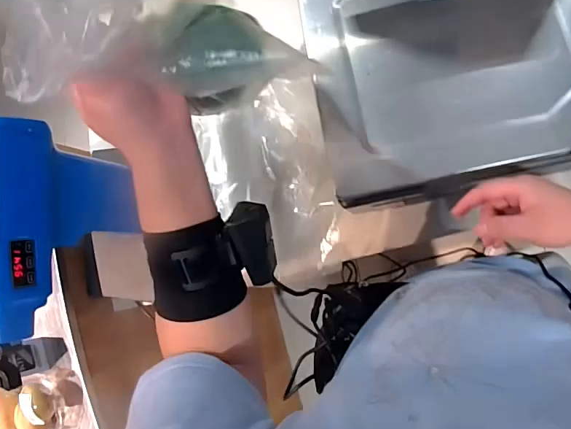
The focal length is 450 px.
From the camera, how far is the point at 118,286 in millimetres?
749

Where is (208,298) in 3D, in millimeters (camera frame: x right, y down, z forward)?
(-67, 70, 374)

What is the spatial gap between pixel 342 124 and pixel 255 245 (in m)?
0.199

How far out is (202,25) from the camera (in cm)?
35.0

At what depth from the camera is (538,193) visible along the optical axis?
0.365 metres

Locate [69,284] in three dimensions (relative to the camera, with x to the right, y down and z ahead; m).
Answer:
(-0.373, 0.114, 0.697)

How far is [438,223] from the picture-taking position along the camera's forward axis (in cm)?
60.2

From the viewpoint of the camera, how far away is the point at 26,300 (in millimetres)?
444

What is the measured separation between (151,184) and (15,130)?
0.750 feet

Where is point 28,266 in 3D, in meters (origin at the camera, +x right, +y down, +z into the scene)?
(-0.294, 0.055, 0.446)

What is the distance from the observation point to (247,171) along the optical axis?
0.626 meters

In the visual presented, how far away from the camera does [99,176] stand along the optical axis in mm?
541

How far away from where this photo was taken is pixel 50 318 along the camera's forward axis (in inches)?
27.02

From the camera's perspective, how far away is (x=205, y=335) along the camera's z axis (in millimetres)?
374

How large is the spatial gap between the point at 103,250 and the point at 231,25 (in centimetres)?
53.1

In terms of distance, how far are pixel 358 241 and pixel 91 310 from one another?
18.76 inches

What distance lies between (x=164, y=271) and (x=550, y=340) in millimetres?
310
